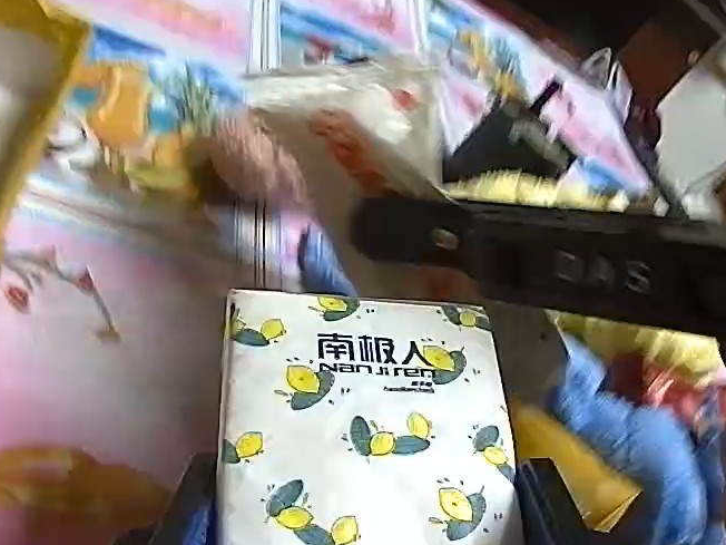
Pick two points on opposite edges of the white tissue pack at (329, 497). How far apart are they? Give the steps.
Real size ≈ 5.0 cm
Edge pixels: (217, 492), (517, 506)
Size in the image = sqrt((517 - 217)^2 + (506 - 492)^2) = 300 px
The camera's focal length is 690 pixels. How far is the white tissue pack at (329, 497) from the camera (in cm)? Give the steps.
Depth = focal length * real size / size in the image = 690 * 5.0 / 300 = 11.5 cm
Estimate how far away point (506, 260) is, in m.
0.152
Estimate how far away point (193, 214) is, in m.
0.267
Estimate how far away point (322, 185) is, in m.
0.201
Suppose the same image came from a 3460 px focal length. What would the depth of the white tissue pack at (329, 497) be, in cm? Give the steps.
Depth = focal length * real size / size in the image = 3460 * 5.0 / 300 = 57.7 cm
